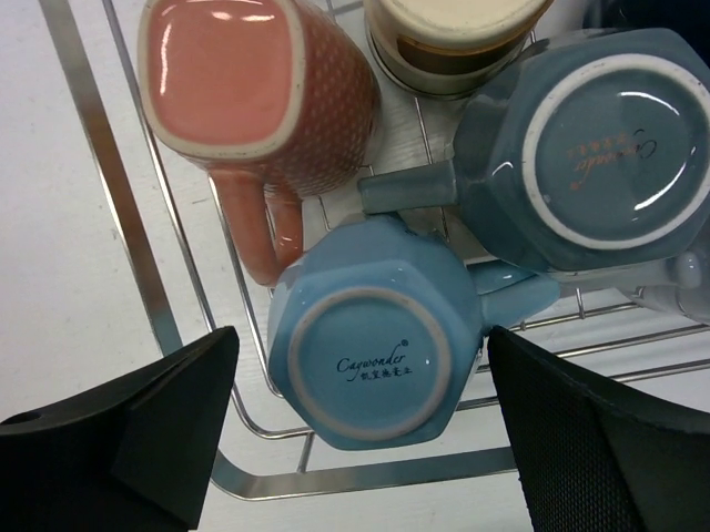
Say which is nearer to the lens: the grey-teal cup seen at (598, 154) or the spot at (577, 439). spot at (577, 439)
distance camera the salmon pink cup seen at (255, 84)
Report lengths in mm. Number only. 121
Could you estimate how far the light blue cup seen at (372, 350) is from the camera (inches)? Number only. 5.0
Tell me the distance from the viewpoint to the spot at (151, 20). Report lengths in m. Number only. 0.121
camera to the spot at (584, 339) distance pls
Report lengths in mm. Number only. 253
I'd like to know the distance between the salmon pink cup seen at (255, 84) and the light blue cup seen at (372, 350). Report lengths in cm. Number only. 8.2
